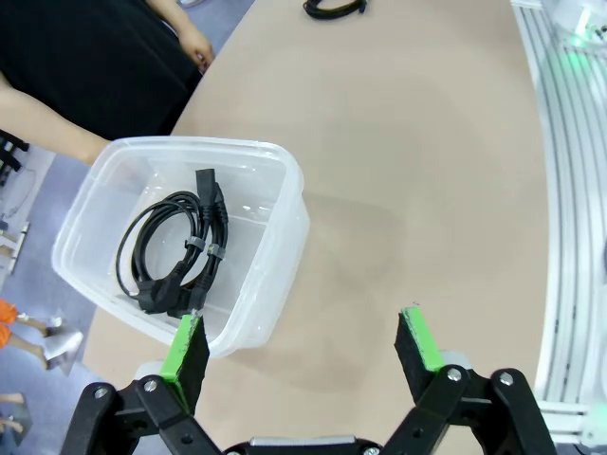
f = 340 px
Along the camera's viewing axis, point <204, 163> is 402 mm out.
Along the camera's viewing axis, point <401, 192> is 394 mm out.
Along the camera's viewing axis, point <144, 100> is 665 mm out.
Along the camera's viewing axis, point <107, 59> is 556 mm out.
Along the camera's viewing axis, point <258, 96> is 545 mm out.
